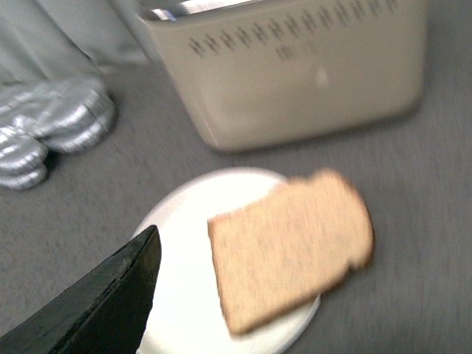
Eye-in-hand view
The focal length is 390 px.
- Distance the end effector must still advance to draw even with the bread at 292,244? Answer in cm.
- It's 16.1 cm.
